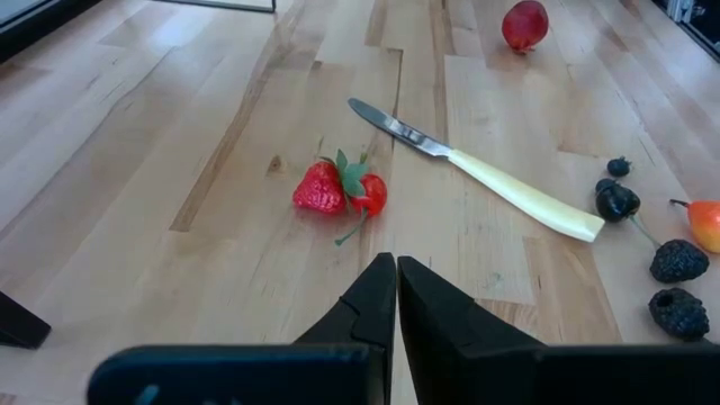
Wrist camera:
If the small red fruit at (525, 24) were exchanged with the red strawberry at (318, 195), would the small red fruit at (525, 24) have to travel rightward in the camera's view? no
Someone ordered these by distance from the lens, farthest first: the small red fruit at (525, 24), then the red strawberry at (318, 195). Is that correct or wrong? correct
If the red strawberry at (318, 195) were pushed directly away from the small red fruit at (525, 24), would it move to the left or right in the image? left
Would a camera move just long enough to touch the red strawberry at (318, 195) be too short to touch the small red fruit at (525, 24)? yes
